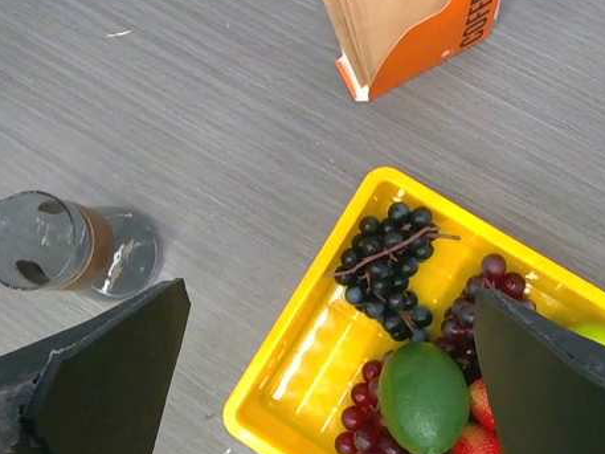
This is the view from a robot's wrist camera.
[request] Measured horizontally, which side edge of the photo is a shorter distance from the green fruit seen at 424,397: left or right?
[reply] right
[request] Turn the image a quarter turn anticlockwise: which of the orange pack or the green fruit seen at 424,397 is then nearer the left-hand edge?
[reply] the orange pack
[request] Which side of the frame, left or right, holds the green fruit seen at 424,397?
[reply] right
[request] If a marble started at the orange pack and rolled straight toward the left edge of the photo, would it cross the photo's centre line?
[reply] yes
